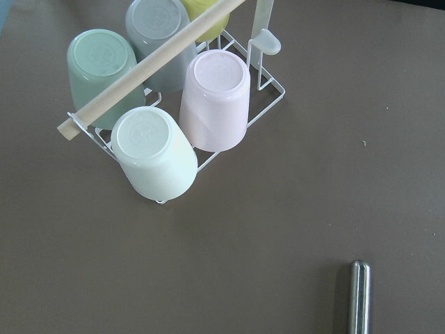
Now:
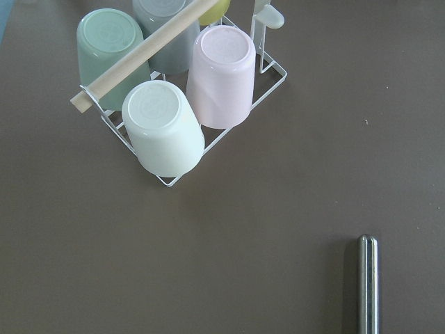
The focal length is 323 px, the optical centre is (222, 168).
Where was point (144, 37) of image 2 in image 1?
[137, 60]
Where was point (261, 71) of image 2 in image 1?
[259, 88]
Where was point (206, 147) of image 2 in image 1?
[200, 165]
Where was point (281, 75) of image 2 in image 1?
[279, 92]
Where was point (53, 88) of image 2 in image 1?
[47, 98]
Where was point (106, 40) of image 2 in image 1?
[96, 63]
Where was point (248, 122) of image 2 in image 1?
[244, 141]
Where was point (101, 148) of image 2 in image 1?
[94, 162]
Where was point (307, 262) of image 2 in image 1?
[298, 286]
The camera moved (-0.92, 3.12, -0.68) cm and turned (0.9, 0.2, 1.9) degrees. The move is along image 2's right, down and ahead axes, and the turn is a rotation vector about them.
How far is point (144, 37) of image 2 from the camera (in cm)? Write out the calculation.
In image 1: (137, 60)
Lens distortion: small
With the camera's turn undone = (137, 60) rotated by (-0.9, -0.2, -1.9) degrees = (133, 68)
Parallax in y = 68 - 37 = 31 px
Pixels from centre = 68 - 168 = -100 px
Depth = (focal length * move down - pixels from centre * move ahead) / parallax = (323 * 3.12 - (-100) * (-0.68)) / 31 = (1007.76 - 68) / 31 = 939.76 / 31 = 30.3 cm
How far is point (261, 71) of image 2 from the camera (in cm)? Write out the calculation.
In image 1: (259, 88)
Lens distortion: small
With the camera's turn undone = (259, 88) rotated by (-0.9, -0.2, -1.9) degrees = (255, 92)
Parallax in y = 92 - 71 = 21 px
Pixels from centre = 92 - 168 = -76 px
Depth = (focal length * move down - pixels from centre * move ahead) / parallax = (323 * 3.12 - (-76) * (-0.68)) / 21 = (1007.76 - 51.68) / 21 = 956.08 / 21 = 45.5 cm
